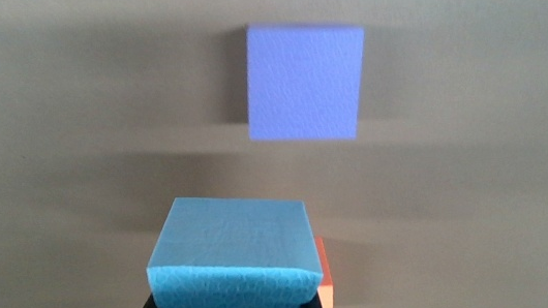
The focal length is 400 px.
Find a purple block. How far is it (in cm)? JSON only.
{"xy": [303, 82], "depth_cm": 21.2}
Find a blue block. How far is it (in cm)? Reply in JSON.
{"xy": [230, 254], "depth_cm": 13.6}
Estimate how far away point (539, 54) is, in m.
0.27
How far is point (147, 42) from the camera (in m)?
0.26
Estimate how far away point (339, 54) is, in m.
0.21
